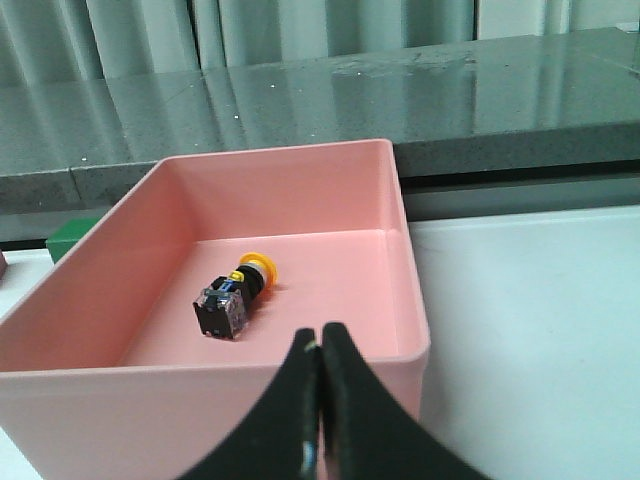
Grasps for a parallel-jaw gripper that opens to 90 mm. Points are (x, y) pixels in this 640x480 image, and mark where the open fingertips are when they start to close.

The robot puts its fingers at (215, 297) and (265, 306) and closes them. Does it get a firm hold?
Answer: Yes

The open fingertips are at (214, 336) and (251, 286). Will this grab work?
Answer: No

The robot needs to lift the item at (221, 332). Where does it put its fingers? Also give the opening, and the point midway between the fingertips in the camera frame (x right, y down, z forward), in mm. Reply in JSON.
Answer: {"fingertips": [[193, 325], [241, 334]], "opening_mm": 44, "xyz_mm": [-80, 81, 393]}

